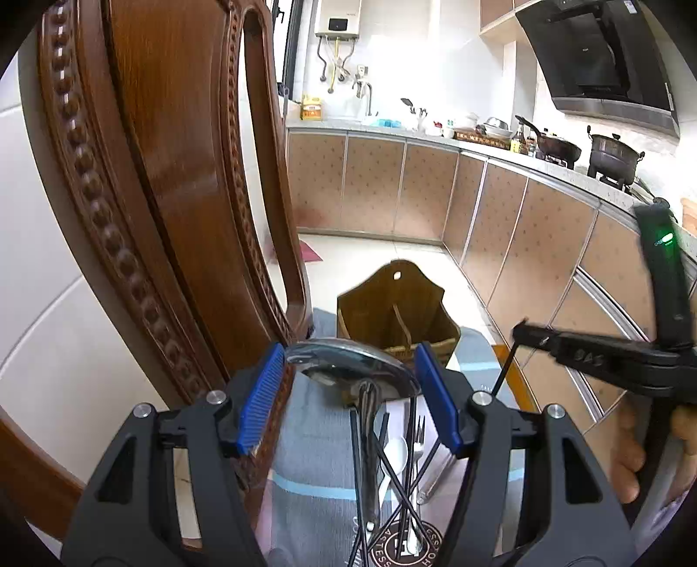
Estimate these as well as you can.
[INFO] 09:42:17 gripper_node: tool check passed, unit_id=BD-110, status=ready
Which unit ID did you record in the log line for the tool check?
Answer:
BD-110
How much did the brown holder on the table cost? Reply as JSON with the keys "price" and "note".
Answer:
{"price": null, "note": "I can't tell what the holder cost from the image."}
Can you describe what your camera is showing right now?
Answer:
My gripper is holding a shiny metal utensil above a table with a brown holder, chopsticks and cutlery, beside a carved wooden chair, with a kitchen in the background.
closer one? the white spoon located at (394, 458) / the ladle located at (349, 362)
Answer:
ladle
